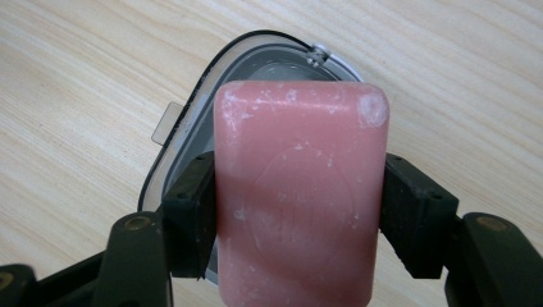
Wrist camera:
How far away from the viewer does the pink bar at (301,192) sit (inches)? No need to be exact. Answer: 3 inches
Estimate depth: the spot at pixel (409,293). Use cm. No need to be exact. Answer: 18 centimetres
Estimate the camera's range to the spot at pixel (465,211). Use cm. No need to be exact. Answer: 18 centimetres
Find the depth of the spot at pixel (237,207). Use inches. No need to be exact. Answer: 3 inches
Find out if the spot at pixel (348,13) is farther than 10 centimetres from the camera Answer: Yes
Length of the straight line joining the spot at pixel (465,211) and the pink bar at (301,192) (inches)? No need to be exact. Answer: 6 inches
